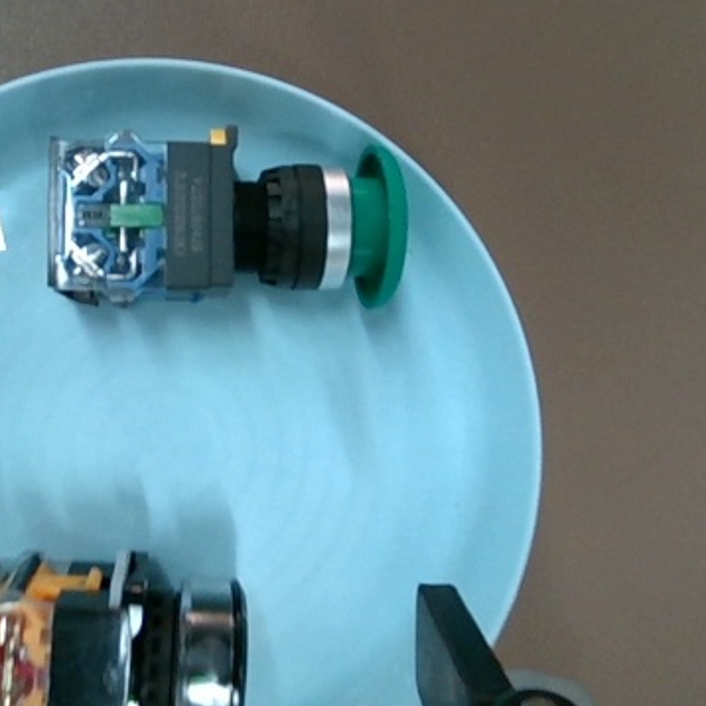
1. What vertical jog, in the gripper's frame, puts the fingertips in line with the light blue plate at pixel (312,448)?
2.4 cm up
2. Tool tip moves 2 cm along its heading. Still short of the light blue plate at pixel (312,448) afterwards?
yes
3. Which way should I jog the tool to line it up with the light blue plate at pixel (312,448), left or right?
right
